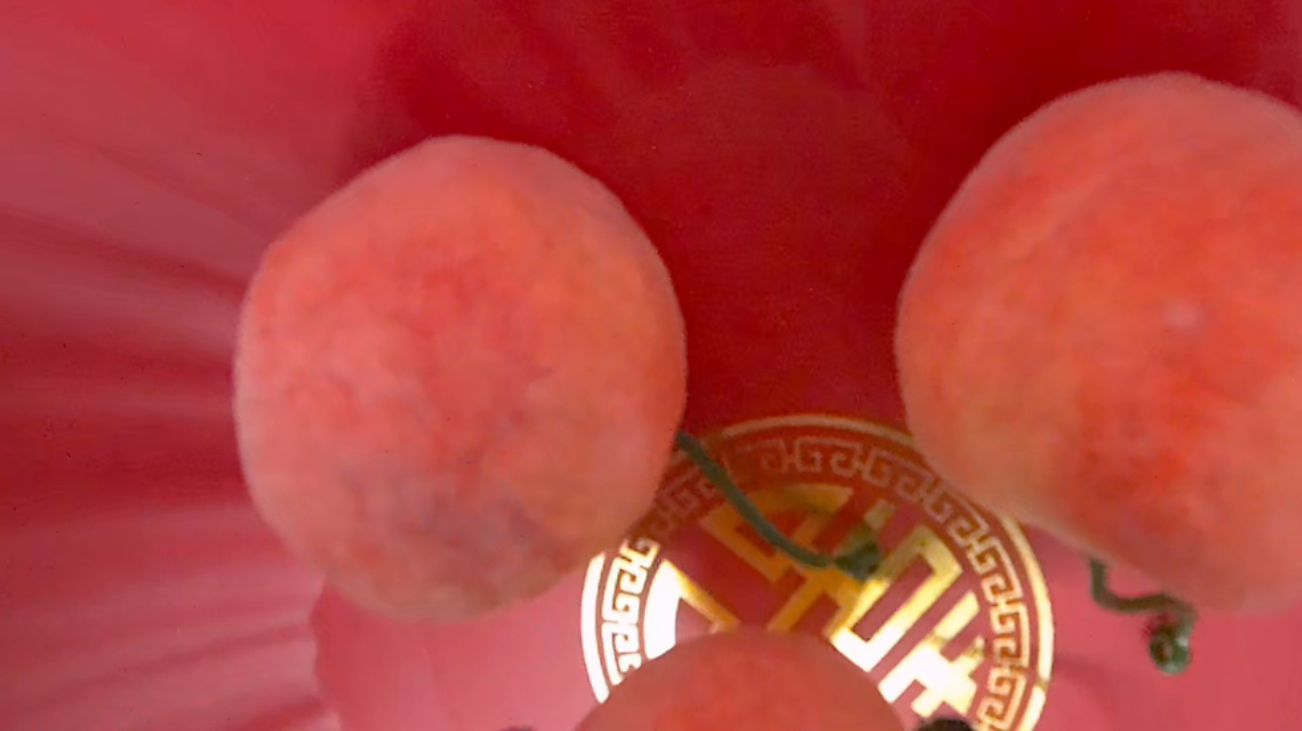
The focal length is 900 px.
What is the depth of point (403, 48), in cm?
9.1
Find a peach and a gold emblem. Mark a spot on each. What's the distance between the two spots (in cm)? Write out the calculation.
Peach: at (456, 374), depth ≈ 7.0 cm
Gold emblem: at (943, 622), depth ≈ 11.3 cm
Gap in the image plane ≈ 5.9 cm
Depth gap = 11.3 - 7.0 = 4.3 cm
Distance = √(gap in the image plane² + depth gap²) = √(5.9² + 4.3²) = 7.3 cm
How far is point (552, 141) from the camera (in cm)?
10.0
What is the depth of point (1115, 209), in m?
0.07
